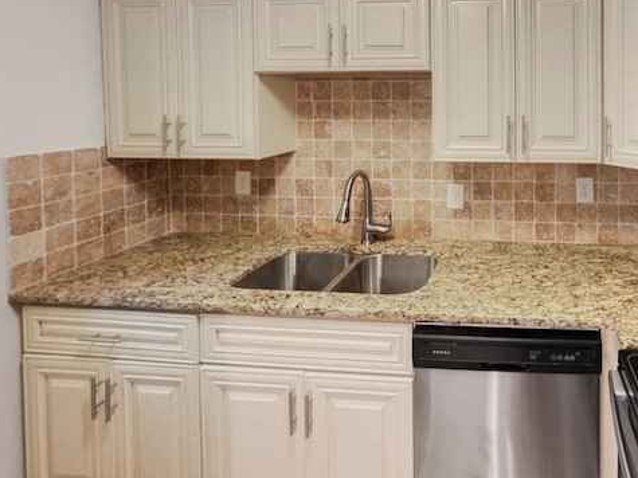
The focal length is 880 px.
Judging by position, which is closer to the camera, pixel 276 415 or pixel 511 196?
pixel 276 415

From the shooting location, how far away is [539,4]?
3108 mm

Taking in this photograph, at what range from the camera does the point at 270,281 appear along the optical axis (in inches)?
135

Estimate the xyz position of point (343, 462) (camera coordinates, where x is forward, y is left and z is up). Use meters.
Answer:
(2.74, -0.08, -0.70)

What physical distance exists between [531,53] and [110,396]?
1.88m

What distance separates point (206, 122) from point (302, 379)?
1161mm

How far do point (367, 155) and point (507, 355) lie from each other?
1.41m

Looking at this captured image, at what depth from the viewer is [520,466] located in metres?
2.56

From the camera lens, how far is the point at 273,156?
374 cm

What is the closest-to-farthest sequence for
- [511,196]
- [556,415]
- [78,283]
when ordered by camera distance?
[556,415]
[78,283]
[511,196]

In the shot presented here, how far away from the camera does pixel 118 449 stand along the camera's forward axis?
9.59 ft

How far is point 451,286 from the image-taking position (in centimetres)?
284

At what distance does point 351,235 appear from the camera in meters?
3.76

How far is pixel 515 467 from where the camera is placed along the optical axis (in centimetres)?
256

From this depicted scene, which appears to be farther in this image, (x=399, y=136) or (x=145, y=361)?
(x=399, y=136)

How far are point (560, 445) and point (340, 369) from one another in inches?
27.2

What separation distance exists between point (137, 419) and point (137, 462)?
0.15 m

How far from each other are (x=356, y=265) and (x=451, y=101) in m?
0.73

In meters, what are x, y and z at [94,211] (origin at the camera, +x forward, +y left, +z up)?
(3.38, 0.86, 0.10)

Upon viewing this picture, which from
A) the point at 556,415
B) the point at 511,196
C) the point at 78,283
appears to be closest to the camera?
the point at 556,415

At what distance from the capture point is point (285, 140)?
3.63m

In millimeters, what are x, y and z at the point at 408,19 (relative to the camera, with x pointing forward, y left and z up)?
(3184, -325, 791)

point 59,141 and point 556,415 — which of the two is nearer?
point 556,415
